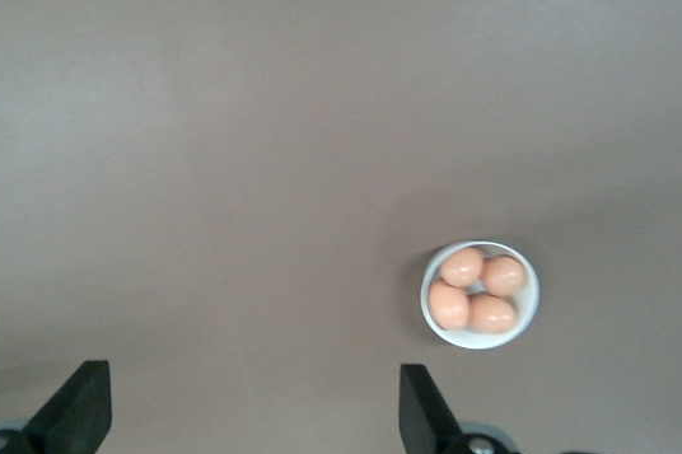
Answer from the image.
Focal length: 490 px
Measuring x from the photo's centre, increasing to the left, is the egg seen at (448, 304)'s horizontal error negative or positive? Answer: negative
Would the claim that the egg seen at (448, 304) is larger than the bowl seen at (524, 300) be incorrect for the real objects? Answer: yes
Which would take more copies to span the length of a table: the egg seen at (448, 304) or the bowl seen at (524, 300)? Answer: the egg
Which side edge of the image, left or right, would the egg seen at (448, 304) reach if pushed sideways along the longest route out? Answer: left
